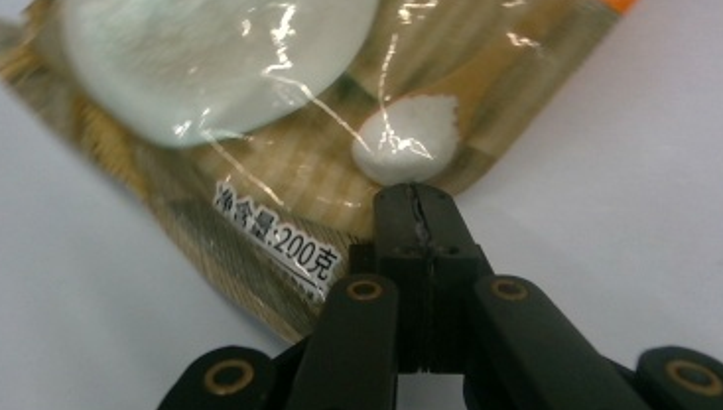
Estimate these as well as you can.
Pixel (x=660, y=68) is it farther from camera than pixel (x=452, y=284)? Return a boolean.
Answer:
True
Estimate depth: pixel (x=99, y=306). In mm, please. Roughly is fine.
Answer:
141
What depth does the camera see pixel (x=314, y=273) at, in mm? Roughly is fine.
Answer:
98
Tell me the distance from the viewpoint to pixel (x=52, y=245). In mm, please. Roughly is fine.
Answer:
149
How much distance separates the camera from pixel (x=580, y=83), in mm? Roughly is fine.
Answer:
128
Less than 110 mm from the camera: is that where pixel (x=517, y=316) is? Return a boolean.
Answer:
True
